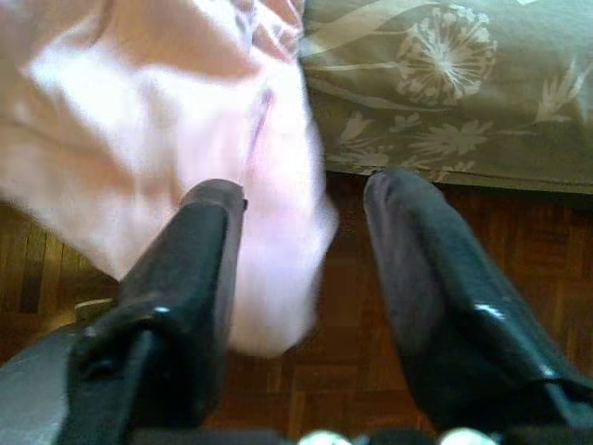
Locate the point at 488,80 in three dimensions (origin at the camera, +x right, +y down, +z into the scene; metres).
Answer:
(0.186, -0.133, 0.349)

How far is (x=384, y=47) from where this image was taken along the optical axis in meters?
0.313

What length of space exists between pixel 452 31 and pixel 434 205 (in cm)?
31.5

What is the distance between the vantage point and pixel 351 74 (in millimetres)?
322

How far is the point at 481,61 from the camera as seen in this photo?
33.7cm

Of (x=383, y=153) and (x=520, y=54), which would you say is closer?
(x=520, y=54)

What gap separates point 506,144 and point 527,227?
1.937 ft

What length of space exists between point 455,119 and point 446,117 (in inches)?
0.46

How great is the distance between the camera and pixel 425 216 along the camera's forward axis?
0.070 m

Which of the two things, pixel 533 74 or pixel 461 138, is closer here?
pixel 533 74

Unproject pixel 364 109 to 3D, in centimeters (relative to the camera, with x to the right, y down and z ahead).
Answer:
(7.2, -11.0, 37.1)

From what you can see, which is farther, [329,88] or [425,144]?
[425,144]

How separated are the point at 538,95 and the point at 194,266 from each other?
0.428 metres

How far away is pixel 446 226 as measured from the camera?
0.067 meters

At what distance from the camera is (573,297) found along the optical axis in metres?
0.929

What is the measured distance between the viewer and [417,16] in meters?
0.308

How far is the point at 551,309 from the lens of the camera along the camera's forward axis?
2.999 feet
